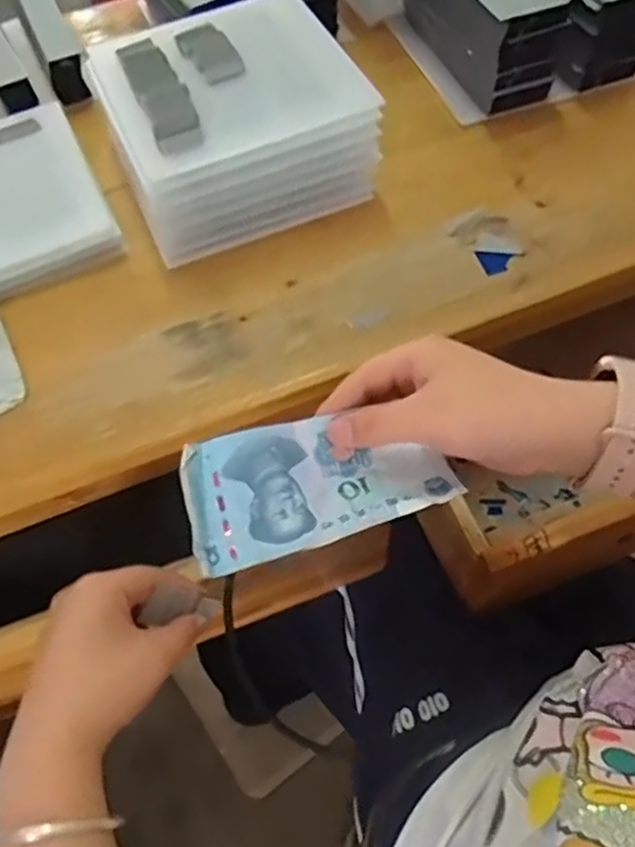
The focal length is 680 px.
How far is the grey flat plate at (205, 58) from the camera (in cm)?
46.3
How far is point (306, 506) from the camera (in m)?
0.33
